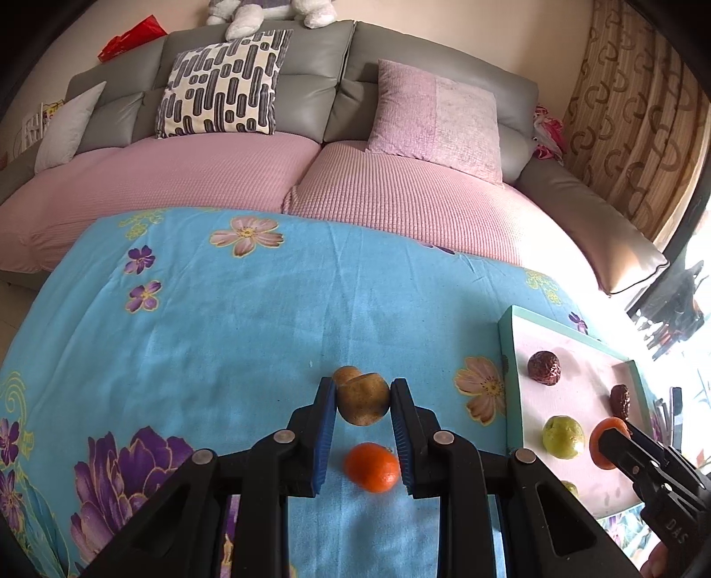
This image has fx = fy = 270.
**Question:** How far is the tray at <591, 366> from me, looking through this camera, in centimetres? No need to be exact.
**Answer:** 28 centimetres.

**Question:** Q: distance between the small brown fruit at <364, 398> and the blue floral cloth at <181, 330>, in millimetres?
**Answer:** Roughly 181 millimetres.

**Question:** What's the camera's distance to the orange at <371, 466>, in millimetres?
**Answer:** Looks like 143 millimetres.

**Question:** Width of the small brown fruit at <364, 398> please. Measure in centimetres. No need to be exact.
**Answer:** I'd say 2 centimetres.

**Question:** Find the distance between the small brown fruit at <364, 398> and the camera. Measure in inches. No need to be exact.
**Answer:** About 4 inches from the camera.

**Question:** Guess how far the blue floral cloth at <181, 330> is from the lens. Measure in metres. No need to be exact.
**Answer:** It's 0.20 metres away.

